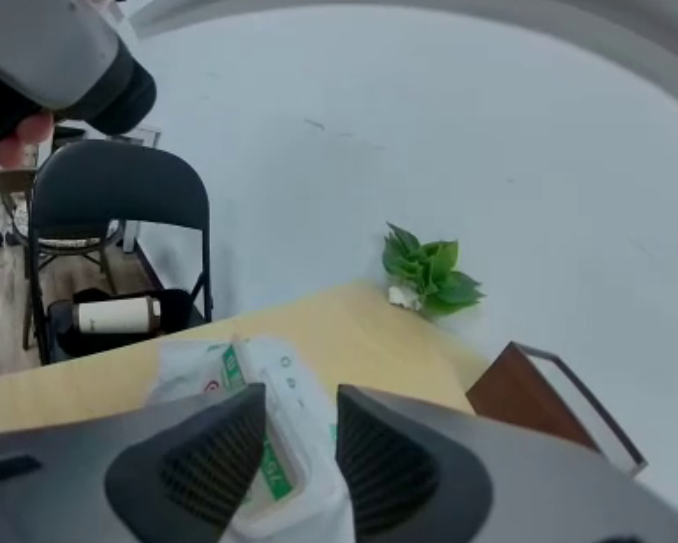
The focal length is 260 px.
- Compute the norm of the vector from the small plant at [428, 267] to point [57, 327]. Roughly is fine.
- 78 cm
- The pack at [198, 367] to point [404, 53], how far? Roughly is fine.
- 68 cm
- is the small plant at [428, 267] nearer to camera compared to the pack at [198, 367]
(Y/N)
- N
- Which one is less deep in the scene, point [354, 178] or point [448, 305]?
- point [448, 305]
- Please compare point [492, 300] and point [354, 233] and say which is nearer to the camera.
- point [492, 300]
